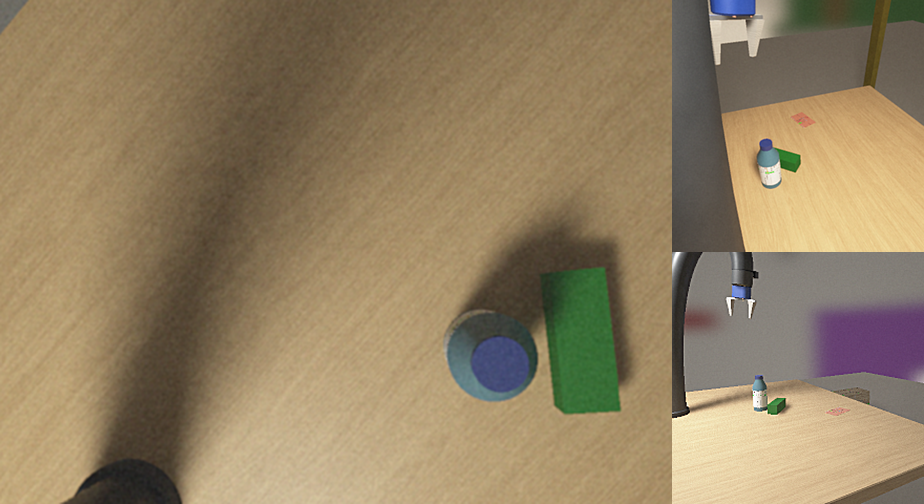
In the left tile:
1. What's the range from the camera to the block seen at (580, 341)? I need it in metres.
That's 0.427 metres.
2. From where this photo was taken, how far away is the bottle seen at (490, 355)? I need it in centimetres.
Maybe 34.2 centimetres.
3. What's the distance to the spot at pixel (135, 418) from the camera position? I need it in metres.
Around 0.505 metres.
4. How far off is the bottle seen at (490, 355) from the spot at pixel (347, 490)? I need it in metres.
Around 0.200 metres.
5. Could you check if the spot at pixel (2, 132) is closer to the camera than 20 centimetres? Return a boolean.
False
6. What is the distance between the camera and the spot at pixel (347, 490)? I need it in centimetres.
Roughly 47.7 centimetres.
